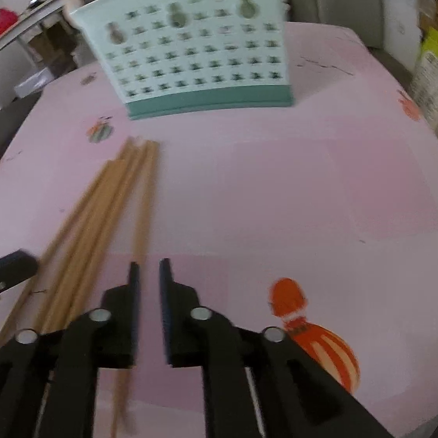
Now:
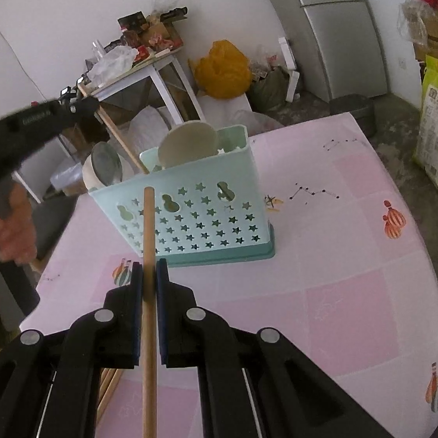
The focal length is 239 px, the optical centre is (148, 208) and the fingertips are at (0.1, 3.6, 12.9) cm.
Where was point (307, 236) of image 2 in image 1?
[325, 95]
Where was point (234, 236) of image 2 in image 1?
[250, 69]
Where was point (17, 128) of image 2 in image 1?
out of view
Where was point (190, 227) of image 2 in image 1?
[197, 52]
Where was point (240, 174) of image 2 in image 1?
out of view
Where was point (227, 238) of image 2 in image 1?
[241, 71]
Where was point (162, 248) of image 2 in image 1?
[157, 86]
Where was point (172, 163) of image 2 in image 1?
out of view
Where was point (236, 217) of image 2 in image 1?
[255, 41]
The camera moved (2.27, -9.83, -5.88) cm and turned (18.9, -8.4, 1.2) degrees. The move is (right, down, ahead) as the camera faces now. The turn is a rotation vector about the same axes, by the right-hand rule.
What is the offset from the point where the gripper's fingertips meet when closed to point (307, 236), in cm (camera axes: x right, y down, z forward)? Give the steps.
In image 1: (325, 95)
Lens distortion: too large to triangulate
Estimated depth ≈ 24.2 cm
Right of the camera ≈ 19.3 cm
Down from the camera ≈ 3.3 cm
Offset = (right, down, depth) − fingertips = (19.3, 3.3, 24.2) − (0.1, 3.6, 12.9) = (19.2, -0.3, 11.3) cm
Between the fingers? no
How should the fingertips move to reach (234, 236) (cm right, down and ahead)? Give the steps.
In image 1: (250, 69)
Lens distortion: too large to triangulate
Estimated depth ≈ 25.2 cm
Right of the camera ≈ 9.6 cm
Down from the camera ≈ 3.1 cm
Offset = (right, down, depth) − fingertips = (9.6, 3.1, 25.2) − (0.1, 3.6, 12.9) = (9.5, -0.5, 12.3) cm
Between the fingers? no
